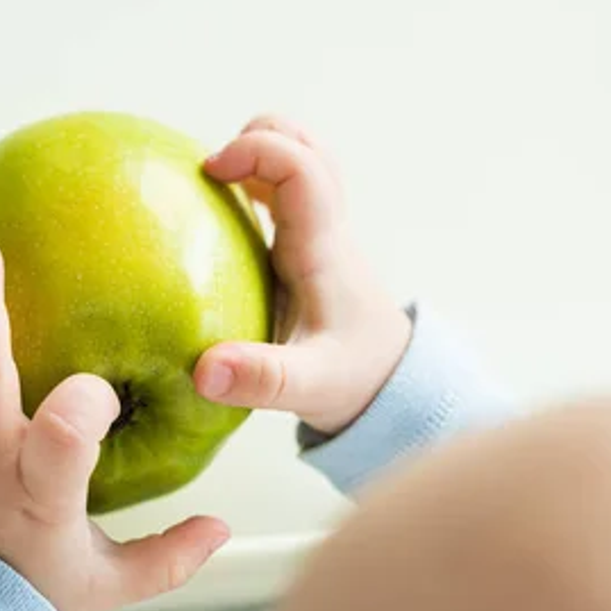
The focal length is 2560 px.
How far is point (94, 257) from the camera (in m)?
0.49
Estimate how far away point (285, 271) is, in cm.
54.6
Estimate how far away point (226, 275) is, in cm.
50.8
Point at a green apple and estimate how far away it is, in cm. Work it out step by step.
Position in the image: (121, 282)
Edges: (48, 119), (198, 473)
Size in the image = √((198 - 48)² + (473 - 119)²) = 384 px
Actual size ≈ 7.5 cm
Depth = focal length · actual size / size in the image = 2560 · 7.5 / 384 = 50.0 cm
